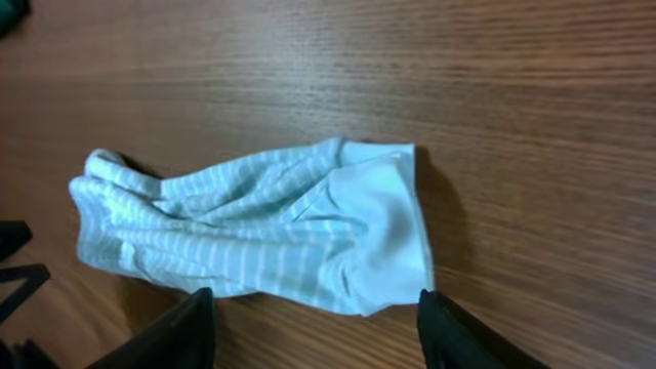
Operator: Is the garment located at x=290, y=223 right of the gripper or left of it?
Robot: Pretty sure it's left.
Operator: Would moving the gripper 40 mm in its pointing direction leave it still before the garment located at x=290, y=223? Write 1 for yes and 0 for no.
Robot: 1
